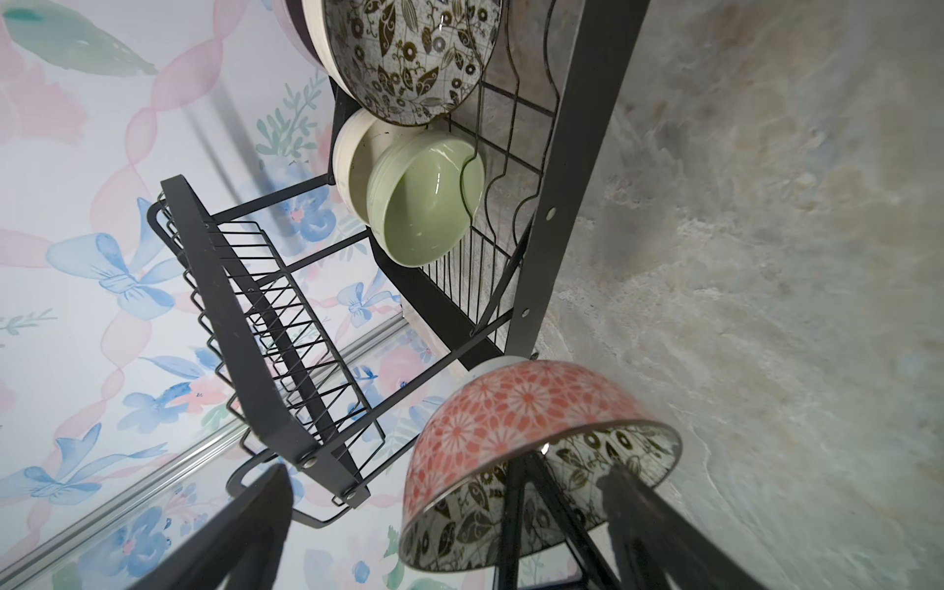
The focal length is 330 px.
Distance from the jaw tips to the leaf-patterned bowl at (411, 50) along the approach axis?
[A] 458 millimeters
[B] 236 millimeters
B
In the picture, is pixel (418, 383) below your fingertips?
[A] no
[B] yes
A
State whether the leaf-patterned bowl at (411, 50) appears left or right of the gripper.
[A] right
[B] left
B
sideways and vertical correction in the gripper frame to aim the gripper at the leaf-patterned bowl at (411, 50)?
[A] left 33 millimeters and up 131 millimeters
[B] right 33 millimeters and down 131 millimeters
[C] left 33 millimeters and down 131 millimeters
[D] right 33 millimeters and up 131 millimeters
A
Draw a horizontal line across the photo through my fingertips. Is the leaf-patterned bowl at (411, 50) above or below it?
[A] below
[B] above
B
